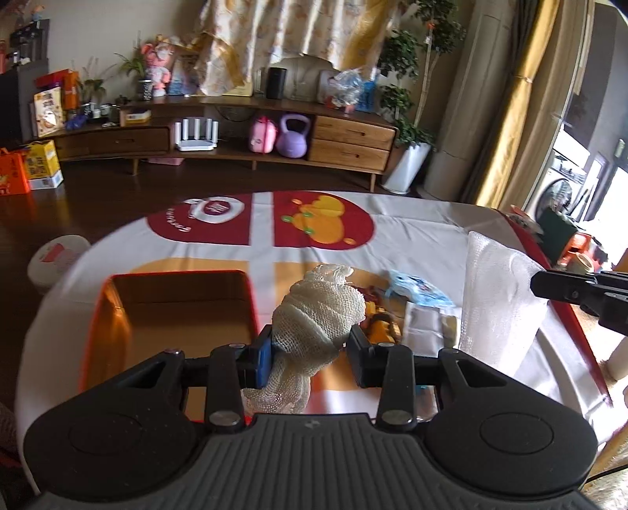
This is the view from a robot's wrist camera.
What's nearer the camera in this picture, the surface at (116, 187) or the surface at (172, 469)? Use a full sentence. For the surface at (116, 187) versus the surface at (172, 469), closer to the camera is the surface at (172, 469).
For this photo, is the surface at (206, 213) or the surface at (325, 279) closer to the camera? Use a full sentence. Of the surface at (206, 213) and the surface at (325, 279), the lower depth value goes to the surface at (325, 279).
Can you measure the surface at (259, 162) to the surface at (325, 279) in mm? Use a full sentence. Taking depth into account, the surface at (259, 162) and the surface at (325, 279) are 1906 millimetres apart.
